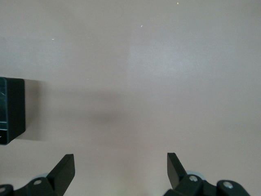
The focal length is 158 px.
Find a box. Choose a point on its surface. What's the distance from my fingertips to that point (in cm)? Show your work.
Where the fingertips would meet: at (120, 156), depth ≈ 16.4 cm
Box: at (12, 110), depth ≈ 55.5 cm
Forward = object depth − fingertip depth = 55.5 − 16.4 = 39.1 cm
Right of the fingertips ≈ -41.0 cm
Down from the fingertips ≈ -1.8 cm
Distance = √(forward² + right² + down²) = √(39.1² + (-41.0)² + (-1.8)²) = 56.7 cm
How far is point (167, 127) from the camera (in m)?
0.630
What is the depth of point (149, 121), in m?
0.630
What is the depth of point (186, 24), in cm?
57.1
